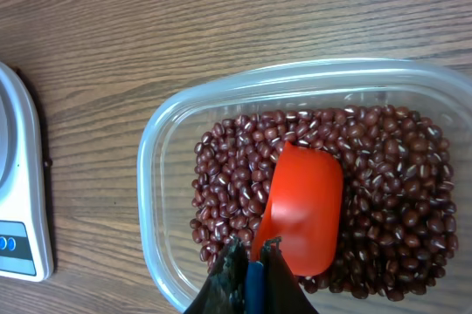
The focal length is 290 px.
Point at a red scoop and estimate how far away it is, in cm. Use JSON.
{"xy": [301, 214], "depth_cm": 11.7}
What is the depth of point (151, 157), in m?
0.14
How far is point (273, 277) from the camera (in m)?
0.07
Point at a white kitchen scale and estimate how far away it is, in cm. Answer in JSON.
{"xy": [16, 241], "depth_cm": 27.0}
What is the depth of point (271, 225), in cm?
11.6
